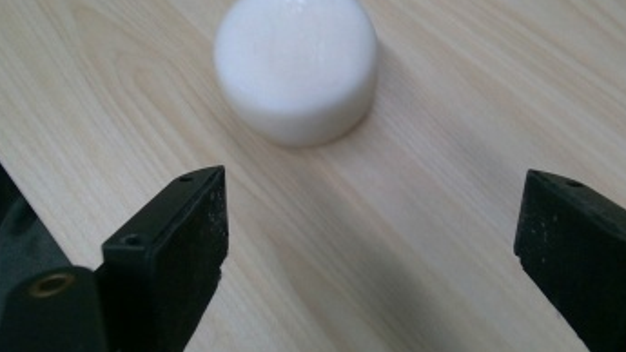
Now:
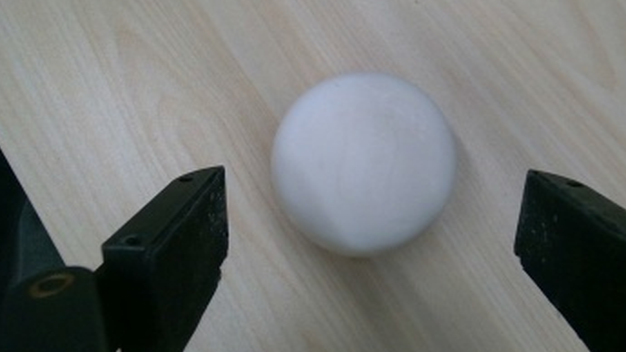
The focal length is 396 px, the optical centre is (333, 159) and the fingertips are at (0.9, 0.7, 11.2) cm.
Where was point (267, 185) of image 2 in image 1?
[222, 113]
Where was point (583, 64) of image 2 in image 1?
out of view
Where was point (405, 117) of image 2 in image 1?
[324, 11]
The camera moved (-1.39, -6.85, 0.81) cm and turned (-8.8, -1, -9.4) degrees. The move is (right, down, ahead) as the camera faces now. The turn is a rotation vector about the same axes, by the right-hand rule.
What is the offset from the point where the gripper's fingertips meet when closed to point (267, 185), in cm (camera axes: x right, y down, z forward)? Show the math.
Match in image 1: (222, 113)
Lens distortion: small
Without the rotation = (222, 113) rotated by (8.8, 1, 9.4) degrees = (240, 33)
Disparity in y = 33 - 185 = -152 px
Pixels from centre = 33 - 159 = -126 px
Depth = (focal length · move down - pixels from centre · move ahead) / disparity = (396 · (-6.85) - (-126) · 0.81) / (-152) = (-2712.6 - (-102.06)) / (-152) = -2610.54 / (-152) = 17.2 cm
Right of the camera = (x - centre x) · depth / focal length = (267 - 333) · 17.2 / 396 = -2.9 cm
Down from the camera = (y - centre y) · depth / focal length = (185 - 159) · 17.2 / 396 = 1.1 cm
From the fingertips = (right, down, depth) - fingertips = (-2.9, 1.1, 17.2) - (0.9, 0.7, 11.2) = (-3.8, 0.4, 6.0) cm
Between the fingers? no
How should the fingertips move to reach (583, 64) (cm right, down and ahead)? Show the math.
Match in image 1: out of view, so can't triangulate
Depth ≈ 17.6 cm
Right of the camera = (x - centre x) · depth / focal length = (583 - 333) · 17.6 / 396 = 11.1 cm
Down from the camera = (y - centre y) · depth / focal length = (64 - 159) · 17.6 / 396 = -4.2 cm
From the fingertips = (right, down, depth) - fingertips = (11.1, -4.2, 17.6) - (0.9, 0.7, 11.2) = (10.2, -4.9, 6.4) cm
Between the fingers? no
